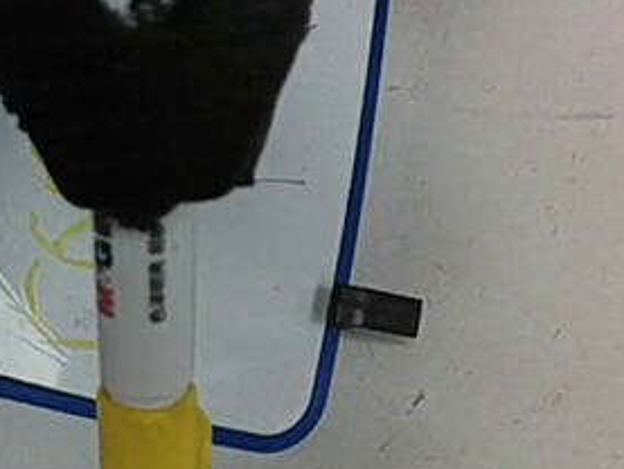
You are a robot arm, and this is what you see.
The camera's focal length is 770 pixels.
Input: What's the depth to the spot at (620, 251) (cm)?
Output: 25.4
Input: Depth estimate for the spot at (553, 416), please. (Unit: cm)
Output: 24.8
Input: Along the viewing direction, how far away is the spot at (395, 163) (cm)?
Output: 29.9
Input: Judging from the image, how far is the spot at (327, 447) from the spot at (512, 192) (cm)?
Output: 11.4
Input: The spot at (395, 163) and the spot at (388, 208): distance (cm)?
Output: 1.8
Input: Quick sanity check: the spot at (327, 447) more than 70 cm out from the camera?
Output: No.
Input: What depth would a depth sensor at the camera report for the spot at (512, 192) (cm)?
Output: 27.6
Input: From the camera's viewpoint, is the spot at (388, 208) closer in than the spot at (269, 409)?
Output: No.
